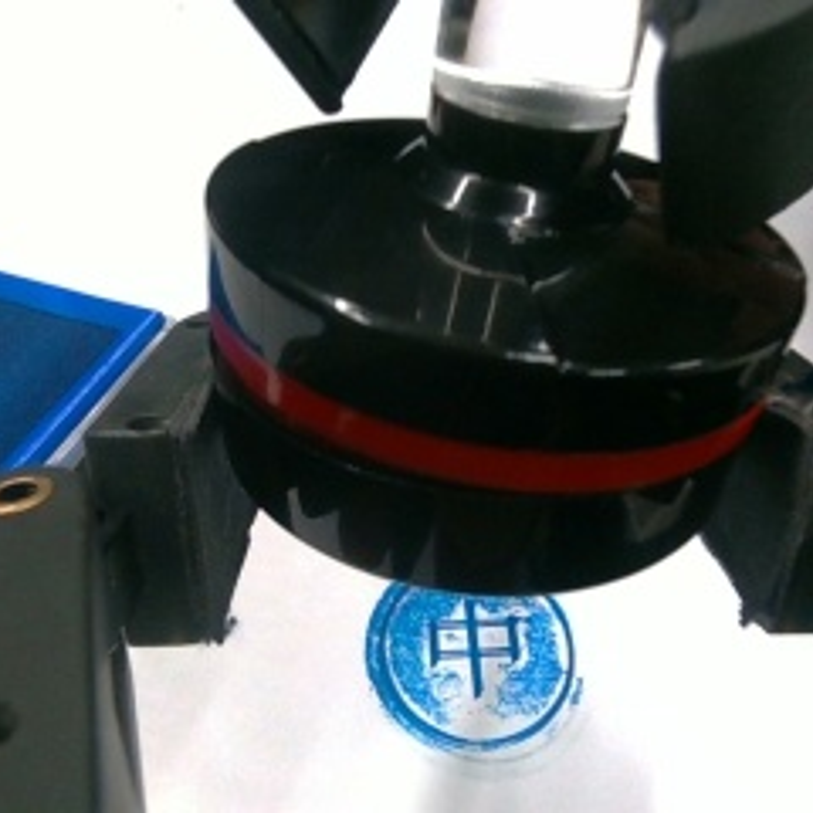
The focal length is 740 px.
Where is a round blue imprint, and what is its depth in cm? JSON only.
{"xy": [465, 652], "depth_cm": 14.9}
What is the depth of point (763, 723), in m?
0.140
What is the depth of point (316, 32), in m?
0.063
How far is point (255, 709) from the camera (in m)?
0.141
